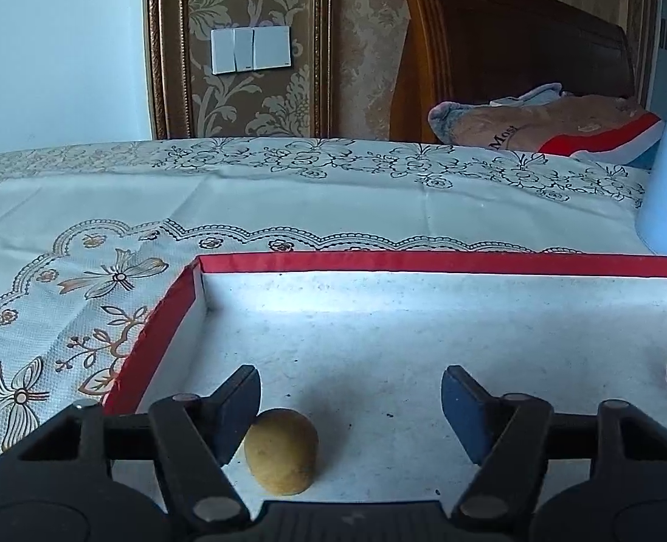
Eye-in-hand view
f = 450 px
Measure how far the point at 231,29 and the point at 171,193 are from each other. (in m)
Answer: 0.547m.
Is the point at 658,467 further away from the camera than the point at 231,29? Reply YES or NO.
Answer: NO.
Which lies at a shorter distance from the camera: the point at 135,316 or the point at 368,125?
Answer: The point at 135,316.
Is the point at 569,212 or is the point at 58,25 the farther one from the camera?
Answer: The point at 58,25.
How far away does the point at 171,193 sit from the point where this was shot in m?
Answer: 0.396m.
